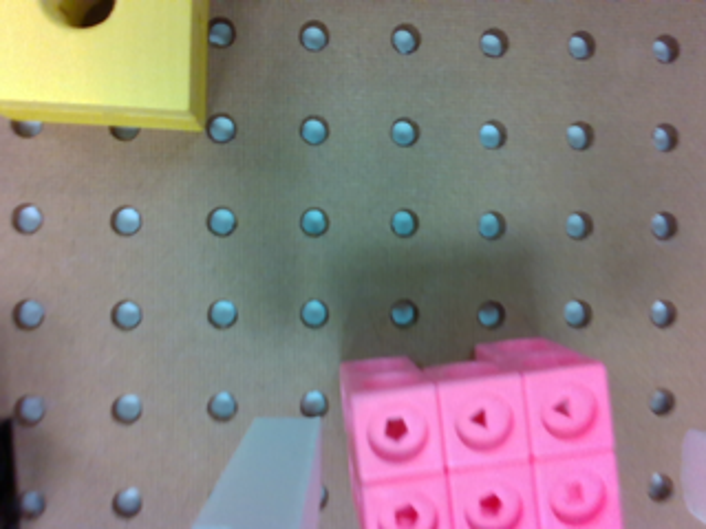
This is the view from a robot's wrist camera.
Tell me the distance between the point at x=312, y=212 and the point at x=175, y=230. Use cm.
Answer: 3.8 cm
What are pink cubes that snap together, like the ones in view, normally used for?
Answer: They are normally used for building, counting and learning simple maths.
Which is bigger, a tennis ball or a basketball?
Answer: A basketball is bigger than a tennis ball.
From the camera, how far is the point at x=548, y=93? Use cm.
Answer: 19.4 cm
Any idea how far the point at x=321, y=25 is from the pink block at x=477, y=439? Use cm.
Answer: 11.7 cm
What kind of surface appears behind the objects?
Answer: A brown board with rows of holes
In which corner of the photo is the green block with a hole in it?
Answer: The block with a hole is yellow, not green, and it's in the top left corner.
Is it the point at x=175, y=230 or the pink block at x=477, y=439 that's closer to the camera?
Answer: The pink block at x=477, y=439
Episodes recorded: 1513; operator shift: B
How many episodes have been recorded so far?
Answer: 1513 episodes
